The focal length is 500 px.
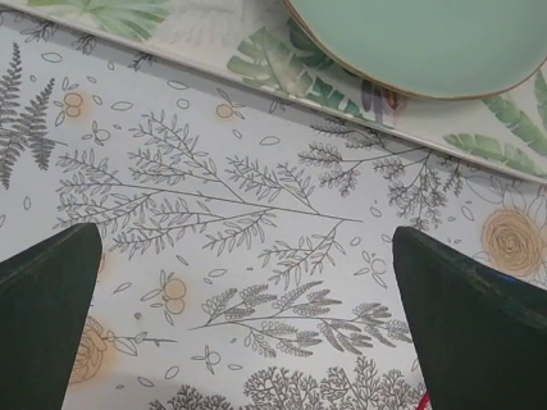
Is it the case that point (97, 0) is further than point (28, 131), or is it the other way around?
point (97, 0)

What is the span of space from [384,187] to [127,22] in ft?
0.55

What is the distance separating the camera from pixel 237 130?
0.27 m

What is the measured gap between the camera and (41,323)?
10.9cm

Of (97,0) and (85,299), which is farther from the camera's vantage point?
(97,0)

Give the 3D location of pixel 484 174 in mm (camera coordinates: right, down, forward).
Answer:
(124, -18, 300)

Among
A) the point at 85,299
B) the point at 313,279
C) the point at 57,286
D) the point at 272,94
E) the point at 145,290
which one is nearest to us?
the point at 57,286

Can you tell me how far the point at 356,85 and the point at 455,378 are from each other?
206mm

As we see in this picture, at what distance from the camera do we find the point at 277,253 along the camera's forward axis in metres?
0.26

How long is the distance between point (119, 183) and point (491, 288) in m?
0.19

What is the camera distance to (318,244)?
10.39 inches

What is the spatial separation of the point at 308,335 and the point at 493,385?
162 mm

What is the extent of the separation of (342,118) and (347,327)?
0.374ft

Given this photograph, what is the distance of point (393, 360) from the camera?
258 millimetres

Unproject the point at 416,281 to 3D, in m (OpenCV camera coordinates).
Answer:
(0.037, 0.020, 0.134)

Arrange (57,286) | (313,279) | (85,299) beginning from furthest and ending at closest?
(313,279), (85,299), (57,286)

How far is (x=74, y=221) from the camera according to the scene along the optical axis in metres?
0.24

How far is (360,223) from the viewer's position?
27.3 centimetres

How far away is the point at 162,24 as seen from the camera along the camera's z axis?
0.27m

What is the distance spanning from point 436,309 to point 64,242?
3.59 inches

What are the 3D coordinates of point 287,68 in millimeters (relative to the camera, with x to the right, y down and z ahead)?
(8, -77, 280)

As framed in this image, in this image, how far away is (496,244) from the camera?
290mm
